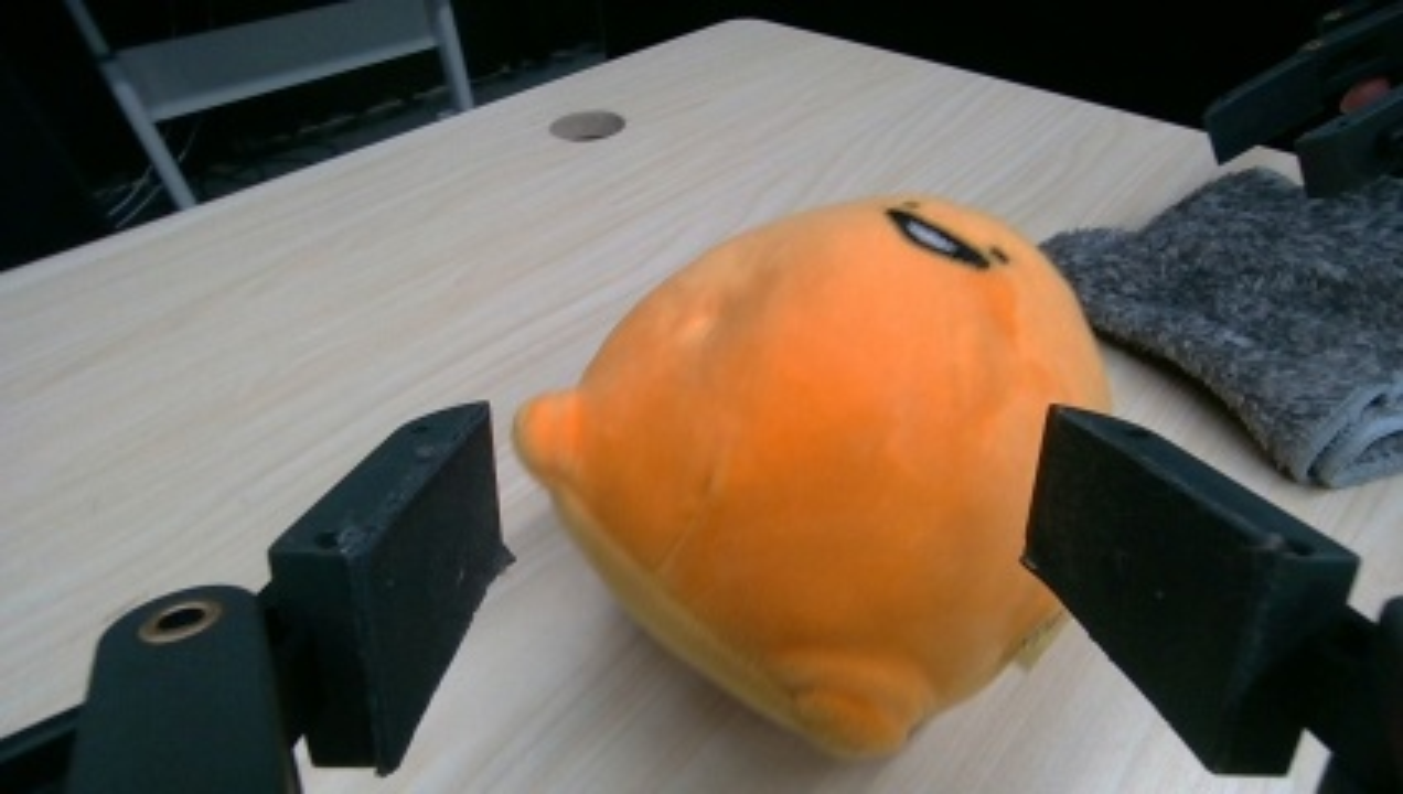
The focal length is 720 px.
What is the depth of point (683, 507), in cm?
14.0
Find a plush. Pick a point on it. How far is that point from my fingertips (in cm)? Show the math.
Where the fingertips would meet: pixel (762, 445), depth: about 11.4 cm
Plush: pixel (828, 461), depth: about 13.3 cm
Ahead = object depth - fingertip depth = 13.3 - 11.4 = 1.9 cm
Right of the fingertips: about 1.4 cm
Down from the fingertips: about 0.4 cm
Straight-line distance = sqrt(ahead^2 + right^2 + down^2) = sqrt(1.9^2 + 1.4^2 + 0.4^2) = 2.4 cm
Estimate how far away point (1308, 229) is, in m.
0.26
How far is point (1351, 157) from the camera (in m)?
0.23
